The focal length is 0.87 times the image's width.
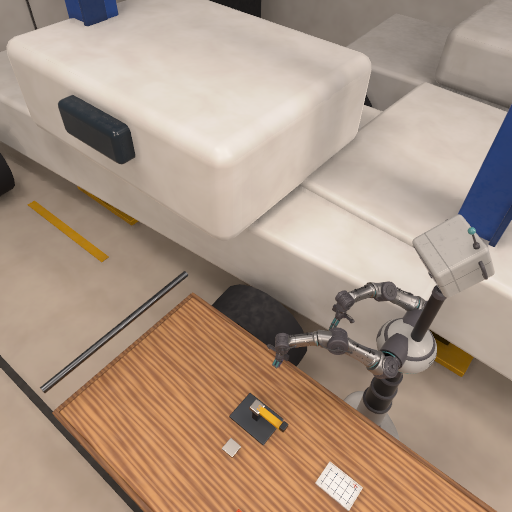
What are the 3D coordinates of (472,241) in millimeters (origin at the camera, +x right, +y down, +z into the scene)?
(682, -46, 1408)

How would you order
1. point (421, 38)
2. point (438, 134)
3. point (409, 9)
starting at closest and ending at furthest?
point (438, 134) < point (421, 38) < point (409, 9)

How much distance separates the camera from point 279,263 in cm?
278.2

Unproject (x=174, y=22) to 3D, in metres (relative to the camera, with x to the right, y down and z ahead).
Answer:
(-0.576, -1.651, 3.163)

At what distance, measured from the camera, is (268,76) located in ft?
8.72

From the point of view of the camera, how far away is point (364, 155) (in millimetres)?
3176

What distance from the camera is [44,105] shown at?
3.03 meters

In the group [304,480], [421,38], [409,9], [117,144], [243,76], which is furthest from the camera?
[409,9]

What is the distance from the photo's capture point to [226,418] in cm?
202.9

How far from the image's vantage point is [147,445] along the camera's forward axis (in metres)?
1.94

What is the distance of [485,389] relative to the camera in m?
3.08

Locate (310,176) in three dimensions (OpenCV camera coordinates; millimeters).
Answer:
(365, -532, 2996)

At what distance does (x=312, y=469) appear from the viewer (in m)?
1.89

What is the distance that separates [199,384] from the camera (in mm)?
2136

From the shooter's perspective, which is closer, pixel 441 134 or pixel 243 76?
pixel 243 76

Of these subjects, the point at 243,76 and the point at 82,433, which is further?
the point at 243,76

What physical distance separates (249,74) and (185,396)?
1.86 metres

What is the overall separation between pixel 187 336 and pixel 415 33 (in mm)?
4410

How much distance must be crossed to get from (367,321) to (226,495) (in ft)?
4.13

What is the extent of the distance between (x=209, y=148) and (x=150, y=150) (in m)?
0.46

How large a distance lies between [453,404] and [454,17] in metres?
4.81

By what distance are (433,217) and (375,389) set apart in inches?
45.43

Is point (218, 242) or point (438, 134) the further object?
point (438, 134)
